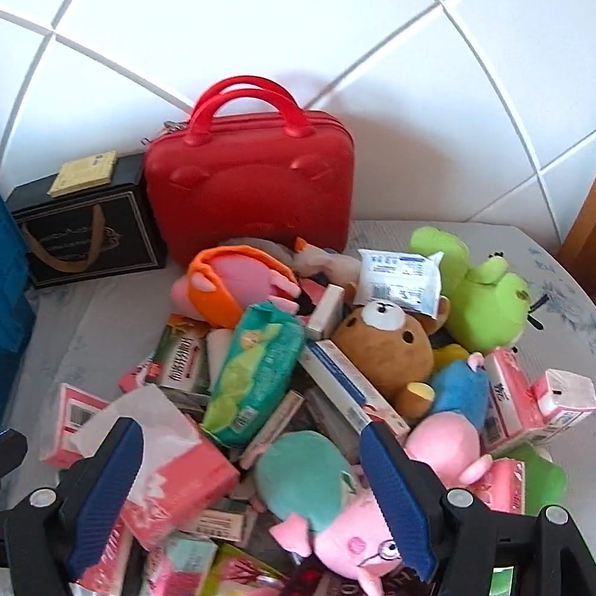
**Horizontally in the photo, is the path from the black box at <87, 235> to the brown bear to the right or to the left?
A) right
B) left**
A) right

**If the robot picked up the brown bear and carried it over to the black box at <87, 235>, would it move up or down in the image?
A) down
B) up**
B) up

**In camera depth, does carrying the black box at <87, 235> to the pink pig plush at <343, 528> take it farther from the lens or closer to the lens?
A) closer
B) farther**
A) closer

